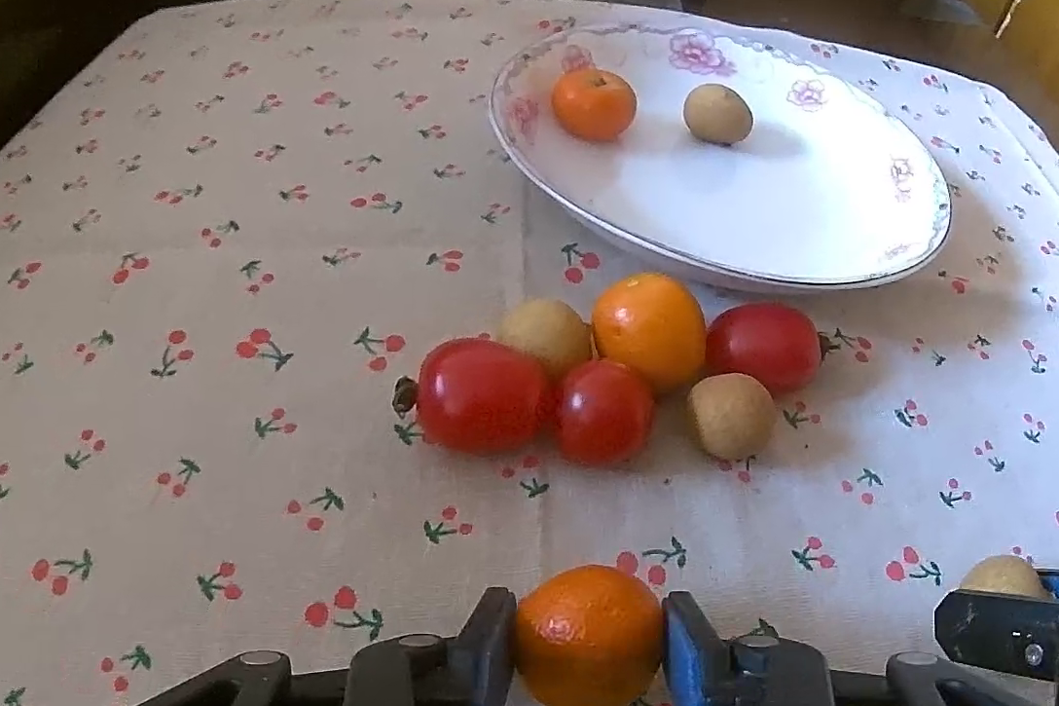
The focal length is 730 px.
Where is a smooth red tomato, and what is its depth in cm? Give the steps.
Pixel: (603, 413)
Endpoints: (596, 464), (613, 361)
Size in the image = √((613 - 596)² + (464 - 361)²) = 104 px
Actual size ≈ 2.7 cm
Distance = focal length · actual size / size in the image = 730 · 2.7 / 104 = 19.0 cm
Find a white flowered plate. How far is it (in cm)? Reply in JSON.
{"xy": [830, 194], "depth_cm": 28.8}
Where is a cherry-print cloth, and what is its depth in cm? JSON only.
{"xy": [117, 453], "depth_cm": 17.6}
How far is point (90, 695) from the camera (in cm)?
13.9
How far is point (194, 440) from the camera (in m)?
0.18
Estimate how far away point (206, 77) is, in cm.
28.9
